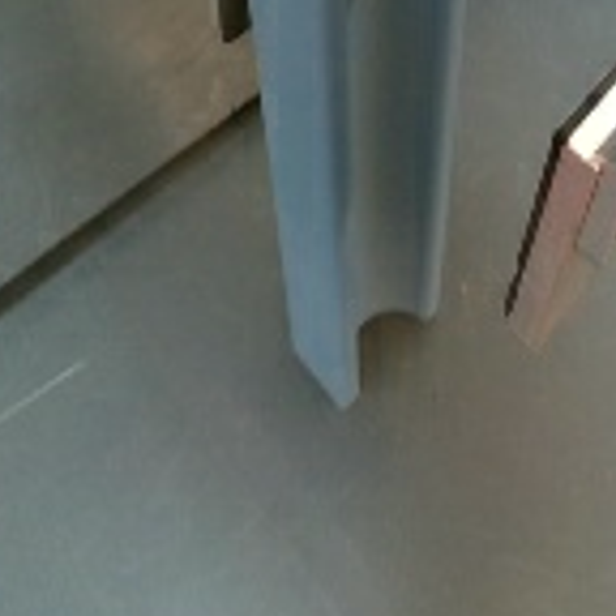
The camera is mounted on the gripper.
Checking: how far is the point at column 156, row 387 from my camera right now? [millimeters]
Looks like 191mm.
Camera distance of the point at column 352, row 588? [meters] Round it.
Roughly 0.16m from the viewpoint.
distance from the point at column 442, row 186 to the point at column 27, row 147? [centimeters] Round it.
12cm
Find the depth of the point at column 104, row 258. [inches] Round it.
Around 8in.
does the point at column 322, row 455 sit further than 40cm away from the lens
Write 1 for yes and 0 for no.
0
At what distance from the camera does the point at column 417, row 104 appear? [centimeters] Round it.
Close to 15cm.
